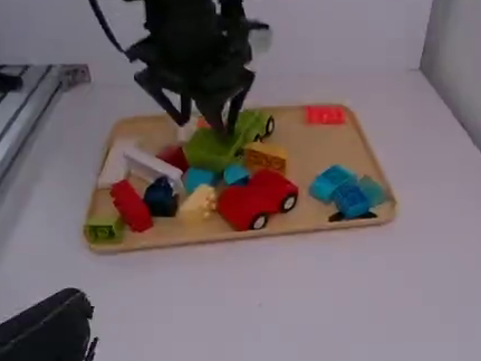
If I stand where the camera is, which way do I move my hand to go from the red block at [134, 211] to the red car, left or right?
Right
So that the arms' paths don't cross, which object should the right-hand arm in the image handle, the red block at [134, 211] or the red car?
The red car
